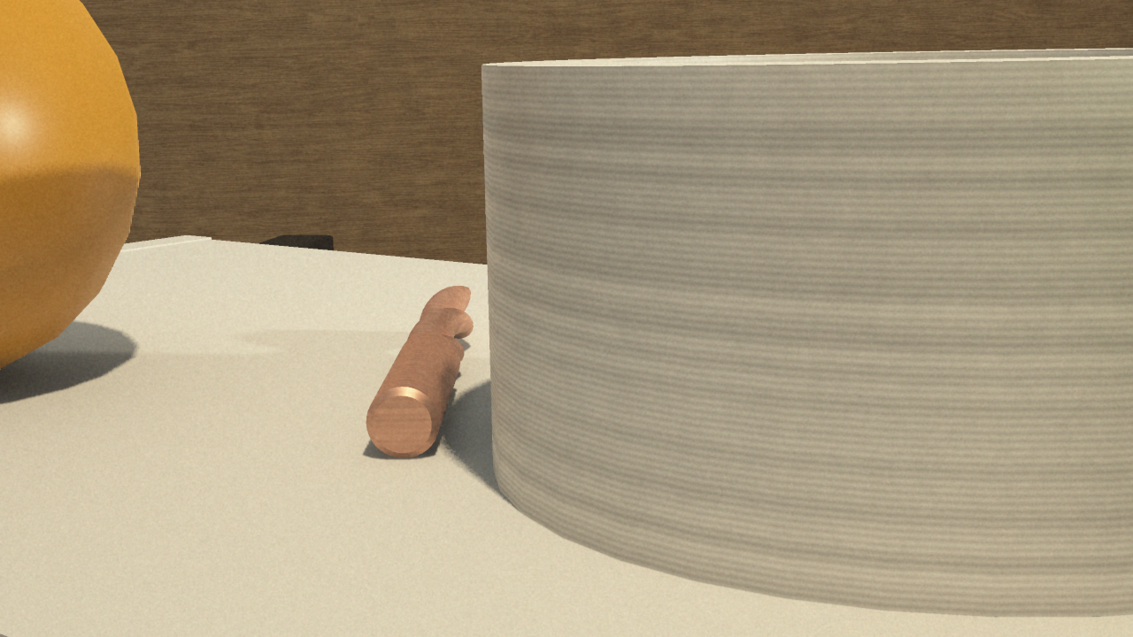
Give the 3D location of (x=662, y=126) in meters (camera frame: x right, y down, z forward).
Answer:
(0.009, -0.018, 0.138)

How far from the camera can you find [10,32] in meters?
0.21

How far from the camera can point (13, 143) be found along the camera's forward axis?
0.673 ft

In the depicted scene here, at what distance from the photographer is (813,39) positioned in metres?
3.76

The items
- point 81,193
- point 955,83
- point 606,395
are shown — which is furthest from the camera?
point 81,193

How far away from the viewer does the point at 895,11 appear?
3773 mm

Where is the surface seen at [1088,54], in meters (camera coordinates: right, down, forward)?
(0.070, -0.035, 0.203)

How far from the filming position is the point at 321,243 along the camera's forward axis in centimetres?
278.5

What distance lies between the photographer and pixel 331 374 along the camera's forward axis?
0.779 ft

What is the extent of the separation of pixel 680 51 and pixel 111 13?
4.460ft

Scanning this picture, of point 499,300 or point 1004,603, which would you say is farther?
point 499,300

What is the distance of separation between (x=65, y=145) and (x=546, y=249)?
0.301 feet

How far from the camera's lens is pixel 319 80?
3.65 m

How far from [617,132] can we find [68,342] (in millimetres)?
158

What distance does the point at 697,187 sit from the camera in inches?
5.37

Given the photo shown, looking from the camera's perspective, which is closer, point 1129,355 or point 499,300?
point 1129,355

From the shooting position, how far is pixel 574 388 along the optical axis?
5.98 inches

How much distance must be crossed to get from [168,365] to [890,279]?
0.15 metres

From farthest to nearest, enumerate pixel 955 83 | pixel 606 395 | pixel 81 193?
1. pixel 81 193
2. pixel 606 395
3. pixel 955 83

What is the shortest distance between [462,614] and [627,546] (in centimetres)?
2.0

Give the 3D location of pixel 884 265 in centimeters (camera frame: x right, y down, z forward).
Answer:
(2.7, -0.4, 13.0)
